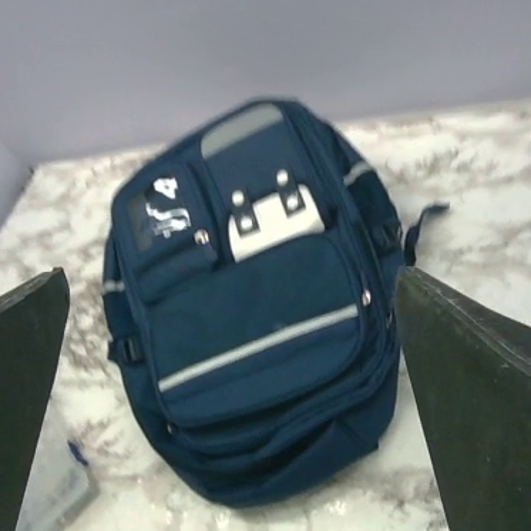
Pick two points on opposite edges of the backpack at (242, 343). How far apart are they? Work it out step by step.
Actual size ≈ 45.2 cm
Endpoints: (203, 497), (304, 107)
Size in the image = √((304 - 203)² + (497 - 107)²) = 403 px
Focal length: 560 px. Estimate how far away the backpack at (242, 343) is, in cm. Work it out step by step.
Distance = focal length × actual size / size in the image = 560 × 45.2 / 403 = 62.8 cm
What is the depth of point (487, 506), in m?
0.091
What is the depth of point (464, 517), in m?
0.101
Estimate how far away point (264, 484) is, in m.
0.506
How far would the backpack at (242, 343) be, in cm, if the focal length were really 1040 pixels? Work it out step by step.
Distance = focal length × actual size / size in the image = 1040 × 45.2 / 403 = 116.6 cm
